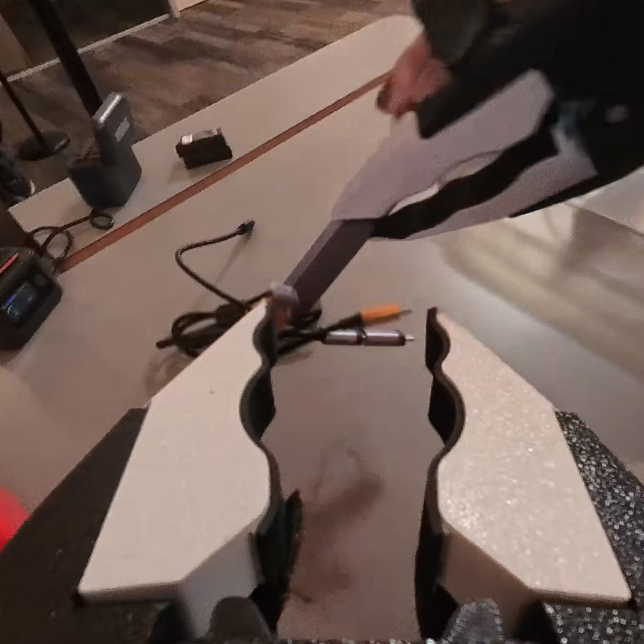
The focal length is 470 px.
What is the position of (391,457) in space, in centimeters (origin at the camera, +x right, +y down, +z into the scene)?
(4.3, 8.5, 28.1)

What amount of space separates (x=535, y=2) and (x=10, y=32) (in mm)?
4177

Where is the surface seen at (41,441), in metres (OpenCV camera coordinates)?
(-0.197, 0.086, 0.337)

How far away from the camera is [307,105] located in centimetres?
65.1

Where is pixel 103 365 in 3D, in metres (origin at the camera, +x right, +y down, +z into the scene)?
(-0.171, 0.037, 0.379)

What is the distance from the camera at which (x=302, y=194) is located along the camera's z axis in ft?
1.65

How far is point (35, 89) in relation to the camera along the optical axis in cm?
311.0

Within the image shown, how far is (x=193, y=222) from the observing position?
1.642 ft

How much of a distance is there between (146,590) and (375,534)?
215mm

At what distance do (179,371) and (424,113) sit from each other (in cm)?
26.9

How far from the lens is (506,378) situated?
0.325 ft

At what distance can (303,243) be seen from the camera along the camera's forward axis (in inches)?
17.54

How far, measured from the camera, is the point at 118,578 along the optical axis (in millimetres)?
62

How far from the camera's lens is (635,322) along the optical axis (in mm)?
318

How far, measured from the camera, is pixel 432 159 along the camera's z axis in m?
0.17

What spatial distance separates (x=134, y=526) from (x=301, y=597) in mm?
203

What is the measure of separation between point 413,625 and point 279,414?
0.15 meters
